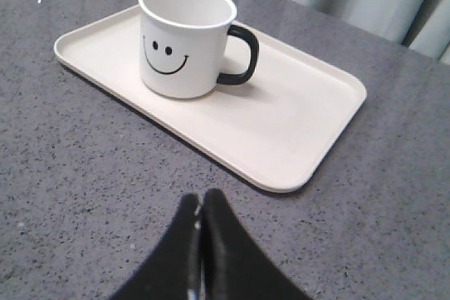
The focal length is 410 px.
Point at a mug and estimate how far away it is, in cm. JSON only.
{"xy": [188, 17], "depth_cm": 44.2}
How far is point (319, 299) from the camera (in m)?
0.281
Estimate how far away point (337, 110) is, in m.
0.444
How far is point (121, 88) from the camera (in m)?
0.418
